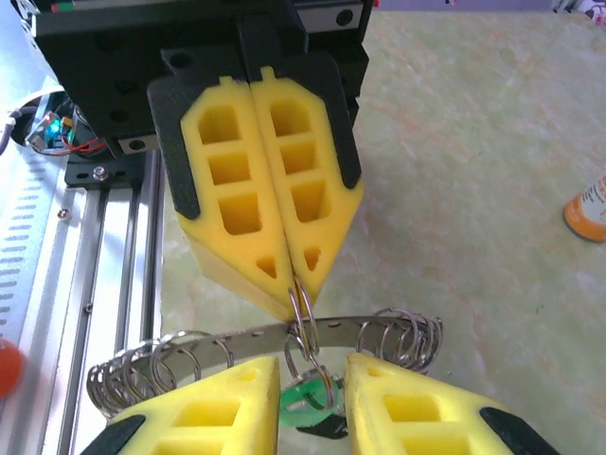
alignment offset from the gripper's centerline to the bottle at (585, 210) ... right 27.8 centimeters / down 6.5 centimeters
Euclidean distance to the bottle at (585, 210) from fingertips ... 39.2 centimeters
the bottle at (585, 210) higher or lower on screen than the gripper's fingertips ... higher
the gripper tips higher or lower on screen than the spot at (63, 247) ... lower
